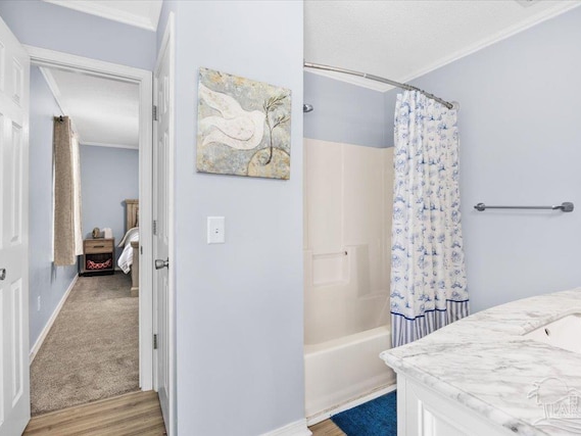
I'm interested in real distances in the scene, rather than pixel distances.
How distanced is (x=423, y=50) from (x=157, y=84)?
1901 millimetres

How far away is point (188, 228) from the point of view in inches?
55.3

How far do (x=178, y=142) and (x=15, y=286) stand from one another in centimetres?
116

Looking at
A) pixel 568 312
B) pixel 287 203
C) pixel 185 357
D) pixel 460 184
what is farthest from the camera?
pixel 460 184

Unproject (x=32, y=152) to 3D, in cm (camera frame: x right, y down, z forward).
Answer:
(-210, -53, 269)

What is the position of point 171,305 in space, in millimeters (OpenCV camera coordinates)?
(-534, 393, 1460)

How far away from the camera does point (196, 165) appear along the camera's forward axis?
1416 mm

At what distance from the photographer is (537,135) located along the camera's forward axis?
1964 mm

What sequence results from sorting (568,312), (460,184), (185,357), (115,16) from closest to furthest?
(568,312), (185,357), (115,16), (460,184)

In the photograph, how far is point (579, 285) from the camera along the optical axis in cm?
176

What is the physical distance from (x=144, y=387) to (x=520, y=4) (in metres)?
3.33

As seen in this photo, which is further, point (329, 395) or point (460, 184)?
point (460, 184)

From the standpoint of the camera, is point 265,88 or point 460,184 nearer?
point 265,88

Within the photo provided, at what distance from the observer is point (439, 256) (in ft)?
7.16

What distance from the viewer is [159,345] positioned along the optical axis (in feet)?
6.95

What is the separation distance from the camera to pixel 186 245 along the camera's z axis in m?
1.40

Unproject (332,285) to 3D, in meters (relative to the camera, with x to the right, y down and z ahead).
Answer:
(0.34, 0.55, 2.63)

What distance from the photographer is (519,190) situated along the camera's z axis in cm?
205

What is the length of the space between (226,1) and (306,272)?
1.79 meters

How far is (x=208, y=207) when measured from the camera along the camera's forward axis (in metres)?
1.45

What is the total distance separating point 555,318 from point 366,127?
224cm

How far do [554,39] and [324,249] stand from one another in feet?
6.49

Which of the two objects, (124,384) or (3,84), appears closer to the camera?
(3,84)
